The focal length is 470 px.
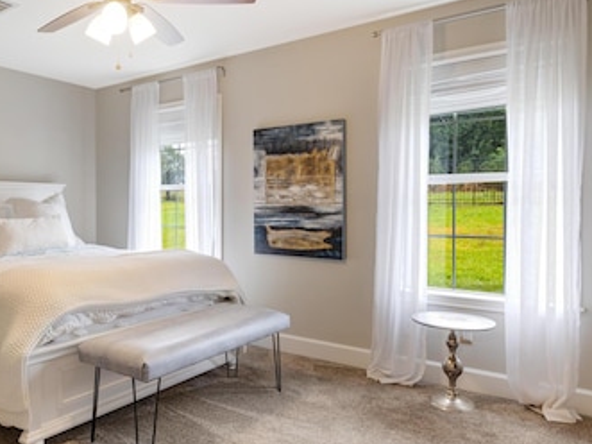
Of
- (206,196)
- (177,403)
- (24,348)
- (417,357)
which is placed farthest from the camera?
(206,196)

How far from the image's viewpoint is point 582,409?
10.1 ft

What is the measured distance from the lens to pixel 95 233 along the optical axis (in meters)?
5.10

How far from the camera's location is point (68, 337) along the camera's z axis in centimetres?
228

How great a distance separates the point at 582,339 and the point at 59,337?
9.57 feet

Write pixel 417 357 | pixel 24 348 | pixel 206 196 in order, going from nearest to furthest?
1. pixel 24 348
2. pixel 417 357
3. pixel 206 196

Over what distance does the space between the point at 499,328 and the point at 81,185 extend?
4161 millimetres

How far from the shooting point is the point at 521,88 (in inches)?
122

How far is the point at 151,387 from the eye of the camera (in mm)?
2800

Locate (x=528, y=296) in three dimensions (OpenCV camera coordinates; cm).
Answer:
(131, 43, 309)

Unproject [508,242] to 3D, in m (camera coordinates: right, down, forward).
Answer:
(1.24, 0.12, 3.18)

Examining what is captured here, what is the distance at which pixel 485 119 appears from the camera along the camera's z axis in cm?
337

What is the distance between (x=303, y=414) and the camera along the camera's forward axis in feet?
9.21

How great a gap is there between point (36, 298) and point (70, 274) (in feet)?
0.92

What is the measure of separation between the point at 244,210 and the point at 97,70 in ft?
6.78

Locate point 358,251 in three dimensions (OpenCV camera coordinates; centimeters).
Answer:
(43, 22, 371)

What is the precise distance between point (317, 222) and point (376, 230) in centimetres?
48

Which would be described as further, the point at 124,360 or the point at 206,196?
the point at 206,196

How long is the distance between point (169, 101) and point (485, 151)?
2.84 m

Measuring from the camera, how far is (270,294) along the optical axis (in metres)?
4.05

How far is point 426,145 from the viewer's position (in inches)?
132

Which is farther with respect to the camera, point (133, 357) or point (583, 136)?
point (583, 136)

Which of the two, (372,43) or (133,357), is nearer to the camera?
(133,357)
